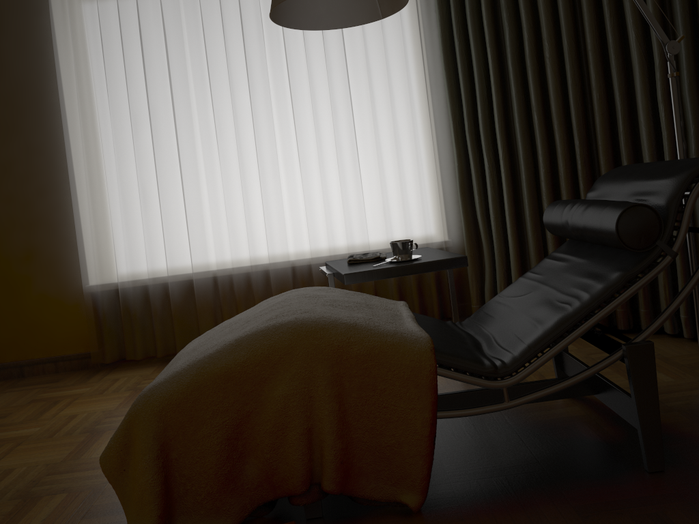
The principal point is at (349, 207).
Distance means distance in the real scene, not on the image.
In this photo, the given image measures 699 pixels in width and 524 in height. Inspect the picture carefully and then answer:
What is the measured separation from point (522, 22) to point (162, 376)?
2336 mm

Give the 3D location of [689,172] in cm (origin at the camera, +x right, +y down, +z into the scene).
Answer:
(90, -9, 160)

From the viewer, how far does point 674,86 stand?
2.10m

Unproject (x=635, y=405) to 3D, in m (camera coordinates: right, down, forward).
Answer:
(0.74, 0.51, 1.57)

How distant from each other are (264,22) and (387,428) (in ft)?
8.18

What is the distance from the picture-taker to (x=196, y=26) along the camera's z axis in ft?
11.0

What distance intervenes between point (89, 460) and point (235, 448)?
0.88 metres

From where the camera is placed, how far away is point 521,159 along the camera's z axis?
9.87 feet

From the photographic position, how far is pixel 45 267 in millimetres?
3439

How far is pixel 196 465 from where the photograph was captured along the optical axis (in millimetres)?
1543

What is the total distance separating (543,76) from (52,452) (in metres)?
2.68

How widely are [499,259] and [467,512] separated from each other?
1786 mm

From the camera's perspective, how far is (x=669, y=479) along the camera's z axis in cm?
153

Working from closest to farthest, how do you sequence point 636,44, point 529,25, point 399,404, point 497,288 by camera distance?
point 399,404
point 636,44
point 529,25
point 497,288

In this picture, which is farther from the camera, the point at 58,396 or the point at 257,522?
the point at 58,396

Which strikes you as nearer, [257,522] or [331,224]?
[257,522]

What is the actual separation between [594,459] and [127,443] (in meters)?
1.26

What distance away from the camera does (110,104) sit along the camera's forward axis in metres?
3.32

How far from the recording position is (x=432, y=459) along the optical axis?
5.02ft

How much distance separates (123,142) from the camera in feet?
11.0

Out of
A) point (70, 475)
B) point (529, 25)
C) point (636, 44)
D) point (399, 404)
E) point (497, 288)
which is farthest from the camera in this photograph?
point (497, 288)

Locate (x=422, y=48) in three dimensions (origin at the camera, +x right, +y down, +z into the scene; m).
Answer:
(0.41, -0.89, 3.36)

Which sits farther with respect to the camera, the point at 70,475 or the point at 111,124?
the point at 111,124
